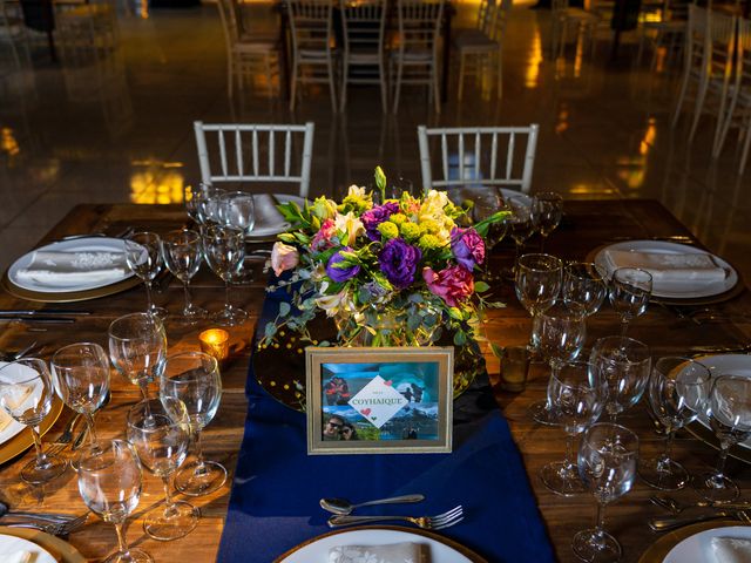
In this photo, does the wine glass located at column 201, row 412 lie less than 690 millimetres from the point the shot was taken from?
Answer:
no
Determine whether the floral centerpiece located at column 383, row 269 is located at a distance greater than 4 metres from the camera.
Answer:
no
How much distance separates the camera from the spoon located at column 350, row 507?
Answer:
151.5 centimetres.
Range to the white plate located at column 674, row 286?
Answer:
That's 205.3 centimetres.
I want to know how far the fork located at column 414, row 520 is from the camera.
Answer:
149.5 centimetres.
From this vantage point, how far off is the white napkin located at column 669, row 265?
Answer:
209.8 centimetres, roughly.
